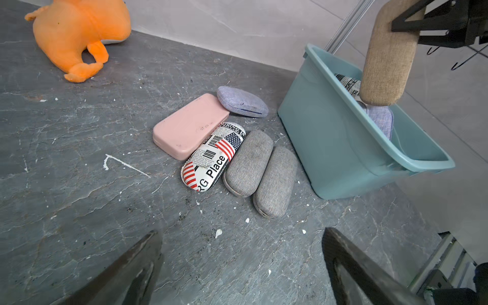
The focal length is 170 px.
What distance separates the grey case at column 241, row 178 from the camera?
around 280 millimetres
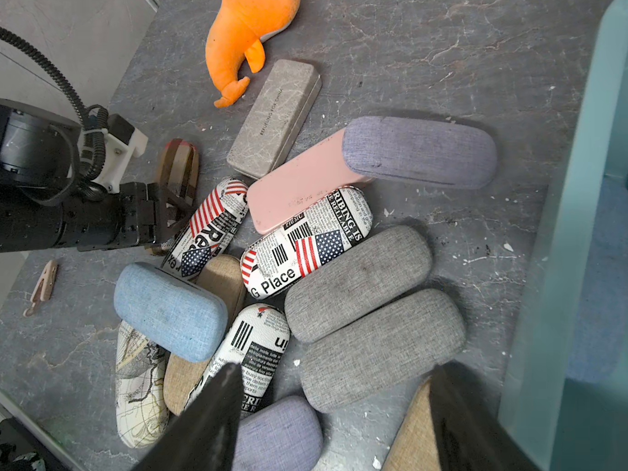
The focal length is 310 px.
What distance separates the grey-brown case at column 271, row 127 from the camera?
around 408 millimetres
